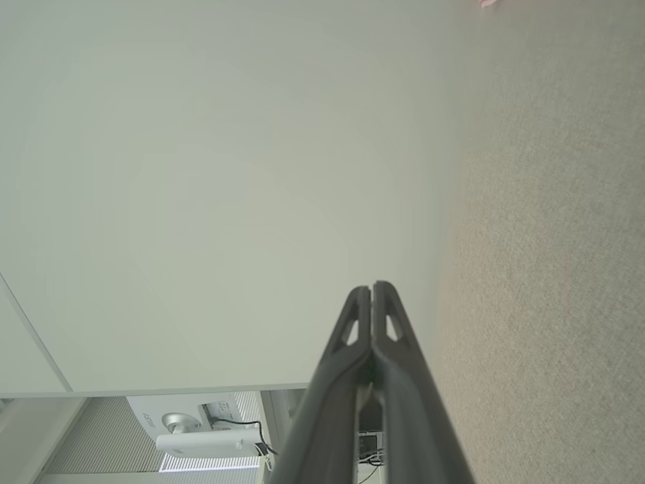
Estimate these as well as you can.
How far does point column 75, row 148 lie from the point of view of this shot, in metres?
Its depth is about 0.697m.
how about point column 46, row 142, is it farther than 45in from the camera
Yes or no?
No.
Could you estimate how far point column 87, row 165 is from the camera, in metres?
The camera is 0.711m from point column 87, row 165.
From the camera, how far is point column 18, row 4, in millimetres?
Estimated at 586mm.
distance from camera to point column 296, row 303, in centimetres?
Maybe 88.7cm.
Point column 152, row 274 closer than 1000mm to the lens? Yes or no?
Yes.
